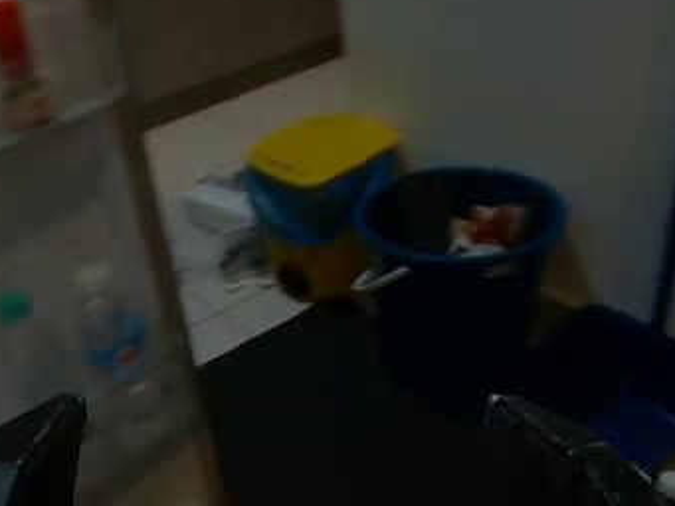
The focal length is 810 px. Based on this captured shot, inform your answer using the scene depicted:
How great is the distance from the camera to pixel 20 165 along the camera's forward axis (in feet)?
1.587

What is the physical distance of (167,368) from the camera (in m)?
0.610

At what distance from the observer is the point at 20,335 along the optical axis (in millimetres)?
521

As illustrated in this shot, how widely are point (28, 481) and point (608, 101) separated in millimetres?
919

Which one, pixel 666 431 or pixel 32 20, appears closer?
pixel 32 20

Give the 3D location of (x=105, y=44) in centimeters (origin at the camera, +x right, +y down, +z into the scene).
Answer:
(-15.0, -13.5, 51.6)

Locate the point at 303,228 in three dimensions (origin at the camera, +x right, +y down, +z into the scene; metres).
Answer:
(-0.044, -0.030, 1.036)

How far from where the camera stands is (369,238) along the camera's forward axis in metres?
0.908

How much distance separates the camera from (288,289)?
1099 millimetres

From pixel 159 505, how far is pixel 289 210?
0.455m

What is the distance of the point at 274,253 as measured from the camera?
1.107 m

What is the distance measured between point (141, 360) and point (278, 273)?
53.1 cm

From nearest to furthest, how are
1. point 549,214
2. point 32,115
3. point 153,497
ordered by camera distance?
point 32,115, point 153,497, point 549,214

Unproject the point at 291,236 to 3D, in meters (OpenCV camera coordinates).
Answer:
(-0.060, -0.021, 1.051)

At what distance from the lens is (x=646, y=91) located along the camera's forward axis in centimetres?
89.8

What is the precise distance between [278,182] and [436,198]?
200 millimetres

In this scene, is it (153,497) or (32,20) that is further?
(153,497)

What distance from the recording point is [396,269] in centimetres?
88.9

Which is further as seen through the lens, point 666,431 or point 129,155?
point 666,431

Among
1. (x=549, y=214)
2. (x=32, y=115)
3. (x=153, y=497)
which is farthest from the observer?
(x=549, y=214)

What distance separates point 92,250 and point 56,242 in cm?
2.9

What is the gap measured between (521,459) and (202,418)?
0.605 m

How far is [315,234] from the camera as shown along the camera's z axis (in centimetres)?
103.6
